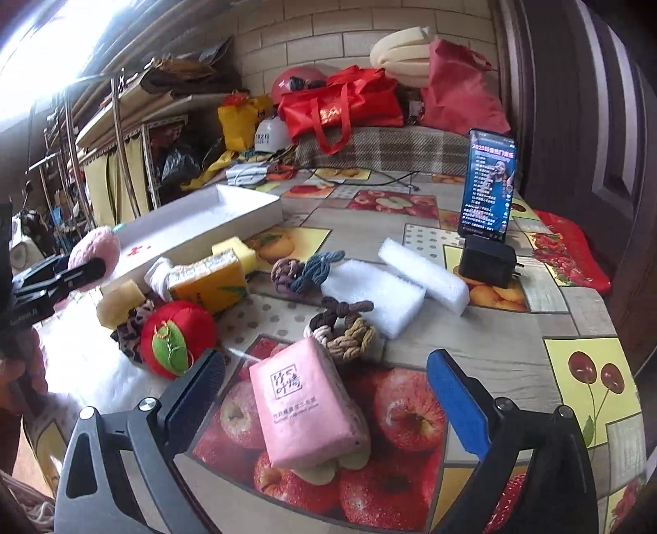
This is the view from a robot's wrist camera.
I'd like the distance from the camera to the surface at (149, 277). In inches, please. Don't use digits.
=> Ten inches
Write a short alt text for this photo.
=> Black robot grippers reach over a cluttered table holding a pink tissue pack, white foam blocks, knotted ropes and other small items.
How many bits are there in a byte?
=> Eight
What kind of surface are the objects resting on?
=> A table with a fruit-patterned cover
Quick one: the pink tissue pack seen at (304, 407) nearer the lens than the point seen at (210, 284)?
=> Yep
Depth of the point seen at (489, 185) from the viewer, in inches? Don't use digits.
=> Eleven inches
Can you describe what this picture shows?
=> It is a wide-angle view of a cluttered indoor table with various small objects, a shallow white box and red bags at the back, with black gripper jaws in the foreground and another gripper held at the left.
